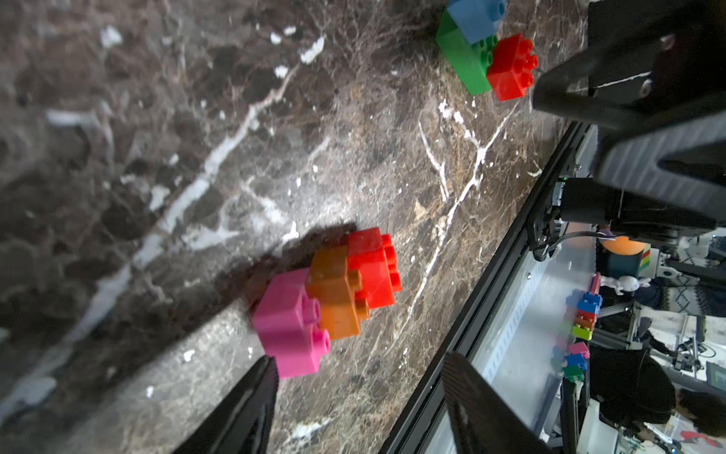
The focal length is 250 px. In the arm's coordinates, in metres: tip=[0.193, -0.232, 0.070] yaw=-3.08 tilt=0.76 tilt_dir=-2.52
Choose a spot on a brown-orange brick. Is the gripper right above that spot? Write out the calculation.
Brown-orange brick: at (333, 292)
Where the gripper would land: (325, 338)
Error right in the image ≈ 0.006 m
Error up in the image ≈ 0.018 m
Image right, in the arm's axes = (cos(yaw), sin(yaw)) = (cos(-3.08), sin(-3.08)) = (-0.998, -0.062)
Image up, in the arm's axes = (-sin(yaw), cos(yaw)) = (0.062, -0.998)
Move = error right × image right + error up × image up = 0.006 × (-0.998, -0.062) + 0.018 × (0.062, -0.998) = (-0.005, -0.018) m
New position = tip + move = (0.193, -0.232) + (-0.005, -0.018) = (0.188, -0.250) m
Length of the move = √((-0.005)² + (-0.018)²) = 0.019 m
Lined up (within 0.02 m)? 0.019 < 0.02, so yes
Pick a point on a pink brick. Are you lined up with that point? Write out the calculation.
Pink brick: at (288, 326)
Where the gripper would land: (325, 338)
Error right in the image ≈ -0.016 m
Error up in the image ≈ 0.009 m
Image right, in the arm's axes = (cos(yaw), sin(yaw)) = (cos(-3.08), sin(-3.08)) = (-0.998, -0.062)
Image up, in the arm's axes = (-sin(yaw), cos(yaw)) = (0.062, -0.998)
Move = error right × image right + error up × image up = -0.016 × (-0.998, -0.062) + 0.009 × (0.062, -0.998) = (0.017, -0.008) m
New position = tip + move = (0.193, -0.232) + (0.017, -0.008) = (0.210, -0.240) m
Length of the move = √(0.017² + (-0.008)²) = 0.019 m
Lined up (within 0.02 m)? 0.019 < 0.02, so yes
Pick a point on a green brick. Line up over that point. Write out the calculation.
Green brick: at (464, 59)
Where the gripper would land: (325, 338)
Error right in the image ≈ 0.139 m
Error up in the image ≈ 0.157 m
Image right, in the arm's axes = (cos(yaw), sin(yaw)) = (cos(-3.08), sin(-3.08)) = (-0.998, -0.062)
Image up, in the arm's axes = (-sin(yaw), cos(yaw)) = (0.062, -0.998)
Move = error right × image right + error up × image up = 0.139 × (-0.998, -0.062) + 0.157 × (0.062, -0.998) = (-0.129, -0.165) m
New position = tip + move = (0.193, -0.232) + (-0.129, -0.165) = (0.064, -0.397) m
Length of the move = √((-0.129)² + (-0.165)²) = 0.209 m
Already lined up (within 0.02 m)? 0.209 ≥ 0.02, so no
